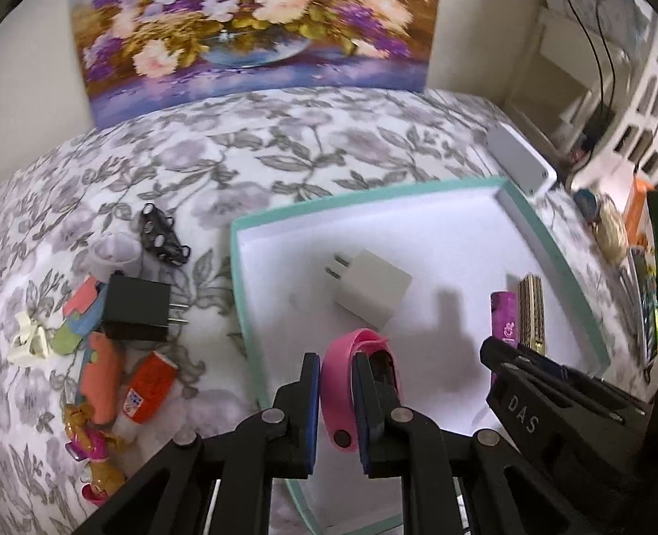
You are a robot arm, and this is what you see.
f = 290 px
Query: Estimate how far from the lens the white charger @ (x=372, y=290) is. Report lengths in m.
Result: Approx. 0.185 m.
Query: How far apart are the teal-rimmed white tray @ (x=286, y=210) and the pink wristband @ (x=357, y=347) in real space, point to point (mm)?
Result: Approx. 135 mm.
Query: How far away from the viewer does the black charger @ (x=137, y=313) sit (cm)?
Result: Approx. 16.2 cm.
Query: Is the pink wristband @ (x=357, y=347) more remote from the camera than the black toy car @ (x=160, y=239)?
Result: No.
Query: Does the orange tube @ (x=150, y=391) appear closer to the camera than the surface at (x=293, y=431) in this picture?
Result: No.
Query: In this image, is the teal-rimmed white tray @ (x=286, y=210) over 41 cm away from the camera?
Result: No.
